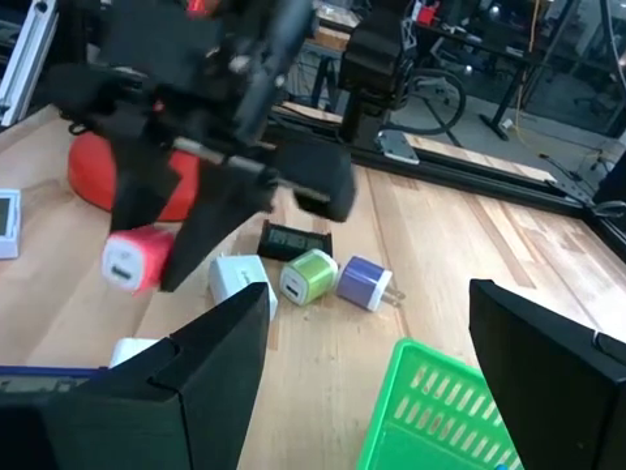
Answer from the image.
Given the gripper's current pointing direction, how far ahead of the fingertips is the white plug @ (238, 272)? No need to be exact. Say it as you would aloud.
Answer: seven inches
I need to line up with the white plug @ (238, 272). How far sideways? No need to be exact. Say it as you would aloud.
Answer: left: three inches
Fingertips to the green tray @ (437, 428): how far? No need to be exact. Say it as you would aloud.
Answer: seven inches
